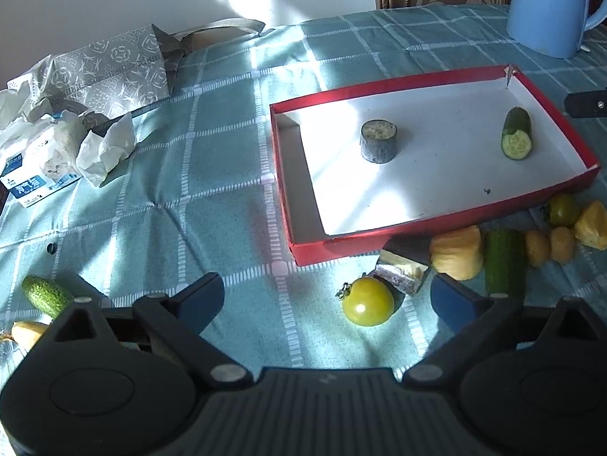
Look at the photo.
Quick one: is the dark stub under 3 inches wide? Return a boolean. true
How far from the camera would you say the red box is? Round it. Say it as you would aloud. fifteen inches
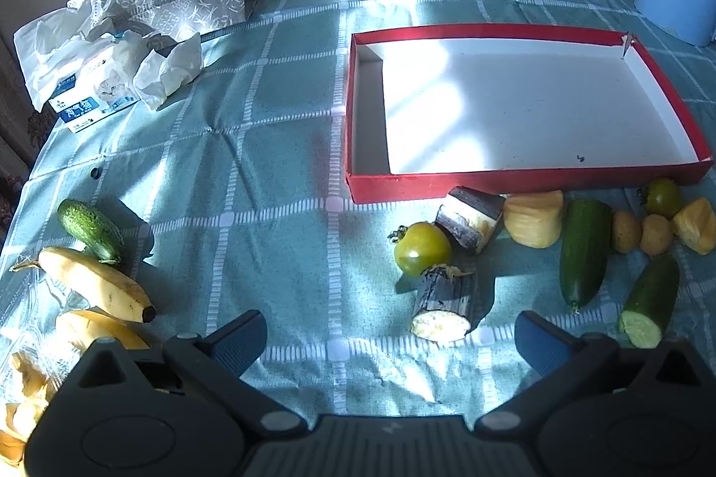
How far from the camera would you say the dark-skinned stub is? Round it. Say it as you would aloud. eight inches
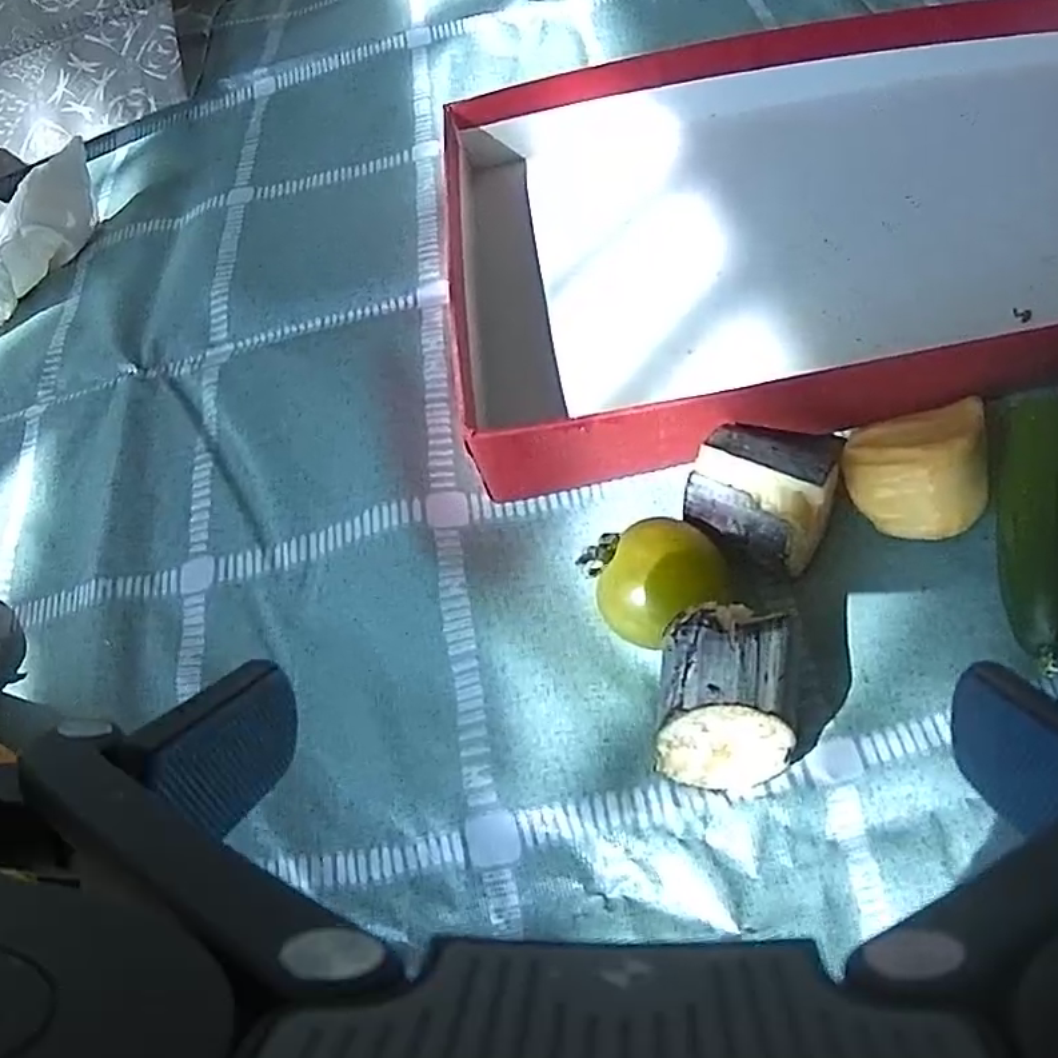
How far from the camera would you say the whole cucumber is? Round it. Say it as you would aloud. ten inches
